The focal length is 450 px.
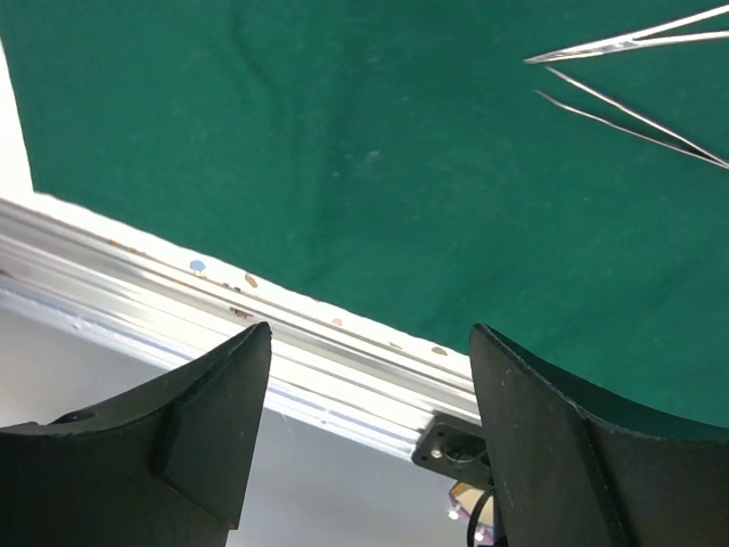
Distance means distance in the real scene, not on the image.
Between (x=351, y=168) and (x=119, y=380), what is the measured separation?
0.345 metres

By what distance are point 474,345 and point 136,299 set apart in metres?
0.319

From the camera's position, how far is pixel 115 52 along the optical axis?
9.80 inches

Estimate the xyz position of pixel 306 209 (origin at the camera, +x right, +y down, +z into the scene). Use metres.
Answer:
(-0.042, -0.045, 0.281)

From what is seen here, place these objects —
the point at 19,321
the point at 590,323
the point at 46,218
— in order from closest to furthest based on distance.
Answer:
the point at 590,323, the point at 46,218, the point at 19,321

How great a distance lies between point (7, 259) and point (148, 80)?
0.782 ft

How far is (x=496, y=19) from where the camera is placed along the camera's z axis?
0.201 meters

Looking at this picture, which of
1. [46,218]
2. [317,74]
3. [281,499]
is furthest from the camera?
[281,499]

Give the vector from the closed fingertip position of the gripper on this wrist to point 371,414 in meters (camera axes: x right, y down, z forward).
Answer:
(0.000, 0.097, 0.238)

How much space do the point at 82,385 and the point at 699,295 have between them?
546mm

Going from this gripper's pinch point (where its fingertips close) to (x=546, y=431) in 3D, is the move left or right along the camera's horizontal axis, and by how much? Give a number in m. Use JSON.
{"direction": "right", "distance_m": 0.034}

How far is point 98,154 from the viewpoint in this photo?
11.46 inches

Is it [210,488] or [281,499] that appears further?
[281,499]

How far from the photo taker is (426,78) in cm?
22.2

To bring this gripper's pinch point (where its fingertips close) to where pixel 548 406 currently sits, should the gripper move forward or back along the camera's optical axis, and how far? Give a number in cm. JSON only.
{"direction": "back", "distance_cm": 6.5}

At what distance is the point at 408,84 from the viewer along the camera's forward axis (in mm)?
226

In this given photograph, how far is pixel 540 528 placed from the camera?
8.7 centimetres

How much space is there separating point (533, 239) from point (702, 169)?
8.6 cm

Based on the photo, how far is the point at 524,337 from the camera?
0.302 m

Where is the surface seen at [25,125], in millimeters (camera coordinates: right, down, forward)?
(-229, -102, 291)

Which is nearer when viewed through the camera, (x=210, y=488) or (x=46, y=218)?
(x=210, y=488)

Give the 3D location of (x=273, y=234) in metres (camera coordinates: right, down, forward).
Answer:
(-0.066, -0.031, 0.297)

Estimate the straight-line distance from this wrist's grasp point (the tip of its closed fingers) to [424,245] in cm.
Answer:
13.8

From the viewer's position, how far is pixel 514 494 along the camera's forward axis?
0.103m

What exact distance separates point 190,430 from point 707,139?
250 mm

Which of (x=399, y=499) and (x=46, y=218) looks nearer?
(x=46, y=218)

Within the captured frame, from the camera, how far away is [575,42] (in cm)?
20.0
